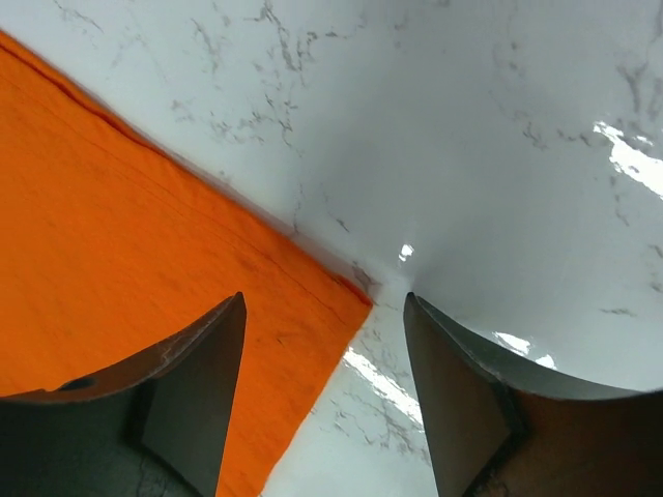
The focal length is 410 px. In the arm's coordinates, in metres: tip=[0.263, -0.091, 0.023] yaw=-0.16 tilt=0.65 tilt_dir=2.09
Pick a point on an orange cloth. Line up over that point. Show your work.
Orange cloth: pixel (120, 247)
Where the gripper would land: (341, 288)
Gap right in the picture: about -0.123 m
Gap up in the picture: about -0.002 m
Picture right, in the arm's axes = (cos(yaw), sin(yaw)) = (cos(-0.16), sin(-0.16)) = (0.987, -0.159)
Picture up, in the arm's axes = (-sin(yaw), cos(yaw)) = (0.159, 0.987)
Move = gap right * picture right + gap up * picture up = -0.123 * (0.987, -0.159) + (-0.002) * (0.159, 0.987) = (-0.122, 0.018) m
Target = tip + move = (0.263, -0.091) + (-0.122, 0.018) = (0.141, -0.073) m
Length of the move = sqrt((-0.122)^2 + 0.018^2) = 0.123 m
Lined up to begin with (within 0.02 m)? 0.123 >= 0.02, so no
